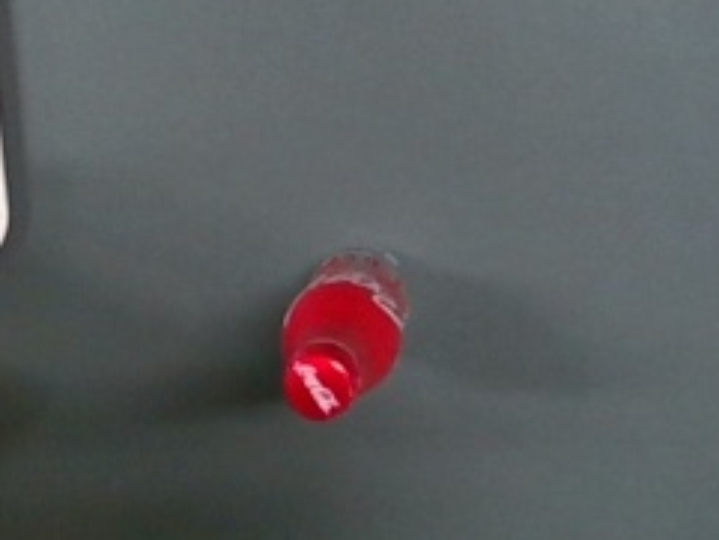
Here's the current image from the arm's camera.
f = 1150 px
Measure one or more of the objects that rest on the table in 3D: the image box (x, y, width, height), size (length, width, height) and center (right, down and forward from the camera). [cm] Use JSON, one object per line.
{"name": "red bottle", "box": [280, 251, 129, 170], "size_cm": [4.6, 3.9, 18.6], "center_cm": [-0.4, 2.0, 53.0]}

